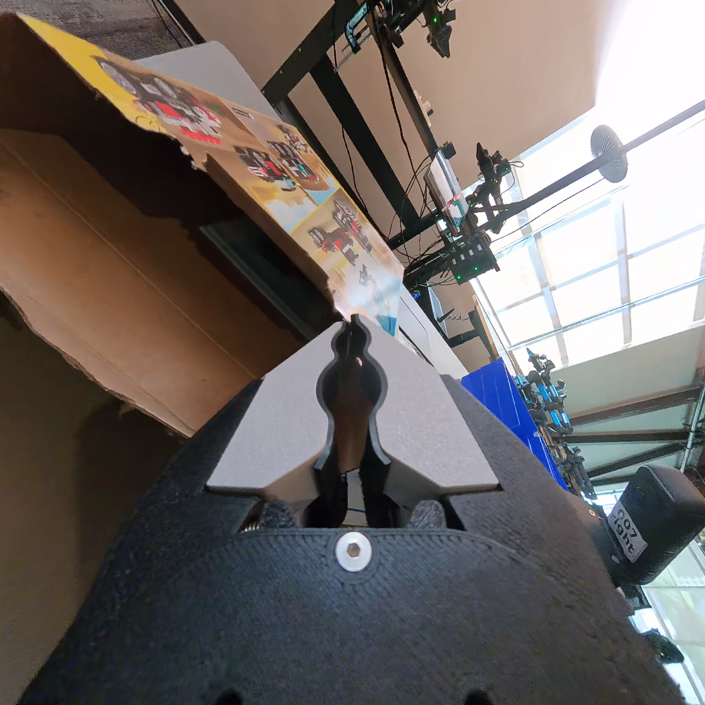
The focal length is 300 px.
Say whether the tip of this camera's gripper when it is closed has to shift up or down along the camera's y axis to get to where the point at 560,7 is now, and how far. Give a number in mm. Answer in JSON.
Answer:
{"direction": "up", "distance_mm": 1939}

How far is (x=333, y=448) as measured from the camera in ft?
0.251

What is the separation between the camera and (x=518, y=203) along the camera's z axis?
1.477m

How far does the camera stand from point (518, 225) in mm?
2707

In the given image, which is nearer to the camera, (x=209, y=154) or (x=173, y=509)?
(x=173, y=509)

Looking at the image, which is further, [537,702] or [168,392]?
[168,392]

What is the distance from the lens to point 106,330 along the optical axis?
127 mm

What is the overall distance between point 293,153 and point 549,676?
0.268 metres

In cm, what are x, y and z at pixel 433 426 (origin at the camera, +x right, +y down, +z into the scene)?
(2.1, 2.0, 7.8)

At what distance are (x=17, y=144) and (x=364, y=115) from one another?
7.889 feet

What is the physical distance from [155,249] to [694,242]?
435.8 centimetres

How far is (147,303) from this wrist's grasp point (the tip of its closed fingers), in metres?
0.102

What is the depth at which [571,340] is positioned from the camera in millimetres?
3813

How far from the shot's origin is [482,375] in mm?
666

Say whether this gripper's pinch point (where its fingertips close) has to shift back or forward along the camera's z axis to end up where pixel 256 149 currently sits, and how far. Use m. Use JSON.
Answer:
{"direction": "forward", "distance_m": 0.022}

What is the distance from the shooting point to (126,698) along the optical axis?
0.037 metres

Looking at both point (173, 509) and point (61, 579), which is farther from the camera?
point (61, 579)

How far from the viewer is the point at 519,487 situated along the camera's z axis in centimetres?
6.4

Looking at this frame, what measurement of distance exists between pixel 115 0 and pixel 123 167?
2.210 m

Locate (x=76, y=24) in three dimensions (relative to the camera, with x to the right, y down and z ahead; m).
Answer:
(-1.068, -1.272, 1.146)

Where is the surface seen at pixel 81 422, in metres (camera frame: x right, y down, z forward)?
(-0.107, 0.027, 0.116)

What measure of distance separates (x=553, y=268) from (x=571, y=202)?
0.673 meters

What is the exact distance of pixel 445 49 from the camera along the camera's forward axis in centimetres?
126.2

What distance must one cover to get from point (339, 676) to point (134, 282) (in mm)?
168

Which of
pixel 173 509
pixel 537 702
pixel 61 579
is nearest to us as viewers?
pixel 537 702

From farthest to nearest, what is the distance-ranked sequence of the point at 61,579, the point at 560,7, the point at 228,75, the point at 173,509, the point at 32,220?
the point at 560,7 → the point at 228,75 → the point at 32,220 → the point at 61,579 → the point at 173,509

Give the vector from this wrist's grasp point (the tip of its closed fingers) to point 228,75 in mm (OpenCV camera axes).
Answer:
(-139, -294, 178)
